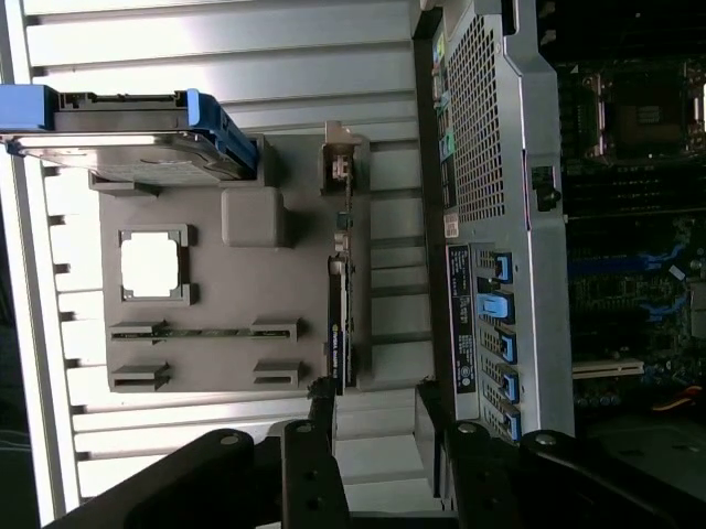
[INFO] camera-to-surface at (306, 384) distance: 35.9 centimeters
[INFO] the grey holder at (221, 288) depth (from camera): 35.3 centimeters
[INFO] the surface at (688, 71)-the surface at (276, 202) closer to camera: the surface at (276, 202)
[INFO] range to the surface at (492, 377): 31.7 centimeters
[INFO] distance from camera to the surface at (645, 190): 33.8 centimeters
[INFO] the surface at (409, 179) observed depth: 35.6 centimeters
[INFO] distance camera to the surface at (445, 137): 31.8 centimeters
